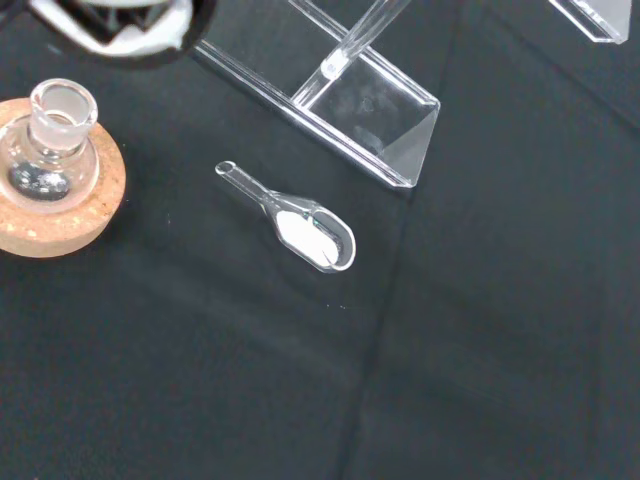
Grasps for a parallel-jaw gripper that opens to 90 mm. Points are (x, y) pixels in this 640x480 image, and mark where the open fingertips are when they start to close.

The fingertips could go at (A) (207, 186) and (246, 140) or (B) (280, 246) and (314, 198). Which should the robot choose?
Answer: B

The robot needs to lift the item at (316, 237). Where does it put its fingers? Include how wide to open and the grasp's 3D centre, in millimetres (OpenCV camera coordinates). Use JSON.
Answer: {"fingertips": [[269, 234], [302, 192]], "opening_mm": 43, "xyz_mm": [-24, -19, 403]}

